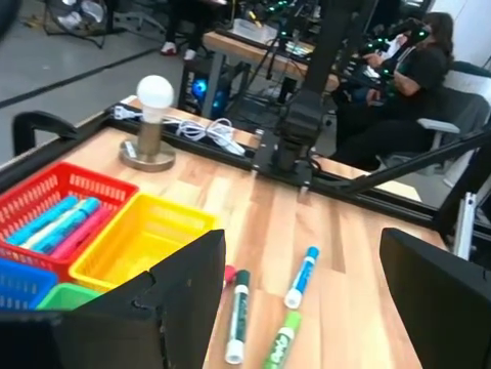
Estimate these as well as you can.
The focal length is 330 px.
> Up or down in my own frame, to aim at the green basket near (68, 296)?
down
> What side-to-side motion aligns the claw with the red basket near (63, 179) in mm? Digits only. Use signs: + is left.
299
> Along the tool's pointing axis, how far past the tip is the green basket near (68, 296) in mm? Digits only.
151
> To get my fingers lined up with the green basket near (68, 296), which way and how far do I move sideways in mm? Digits only. Positive means left.
201
> Identify whether the pink highlighter near (73, 242) is left or right of the gripper in the image.
left
